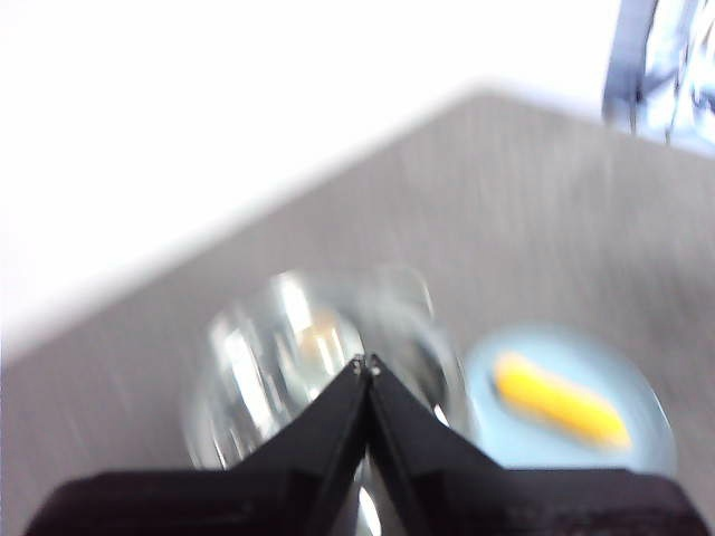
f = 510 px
Does this frame include the corn? yes
Please report the distance between the lens and the plate. In centimeters, please. Answer in a sentence. Measured from the camera, the plate is 54.8 cm away.
